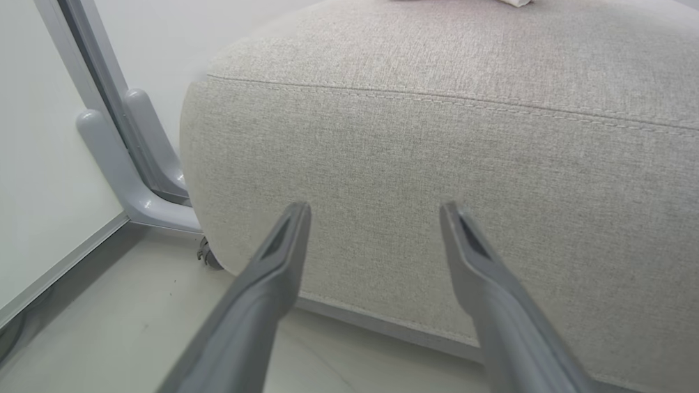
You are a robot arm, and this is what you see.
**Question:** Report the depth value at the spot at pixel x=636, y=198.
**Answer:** Around 178 mm.

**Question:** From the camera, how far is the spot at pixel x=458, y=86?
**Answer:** Around 216 mm.

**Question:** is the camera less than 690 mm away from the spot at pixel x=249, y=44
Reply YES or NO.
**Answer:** YES.

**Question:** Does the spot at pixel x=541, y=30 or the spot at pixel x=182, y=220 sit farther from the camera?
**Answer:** The spot at pixel x=182, y=220.

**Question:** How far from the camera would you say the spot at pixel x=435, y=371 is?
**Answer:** Around 400 mm.

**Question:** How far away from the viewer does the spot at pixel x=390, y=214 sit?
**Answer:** Around 249 mm.

